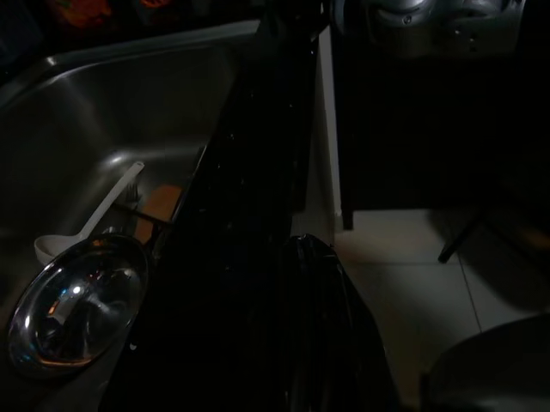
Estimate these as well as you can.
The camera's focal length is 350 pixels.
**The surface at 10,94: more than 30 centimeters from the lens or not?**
Yes

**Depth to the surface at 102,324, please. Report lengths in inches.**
16 inches

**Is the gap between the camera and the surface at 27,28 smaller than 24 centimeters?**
No

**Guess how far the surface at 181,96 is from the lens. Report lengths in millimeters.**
591 millimeters

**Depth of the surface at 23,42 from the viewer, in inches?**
22 inches

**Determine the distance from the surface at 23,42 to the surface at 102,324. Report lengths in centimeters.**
49 centimeters

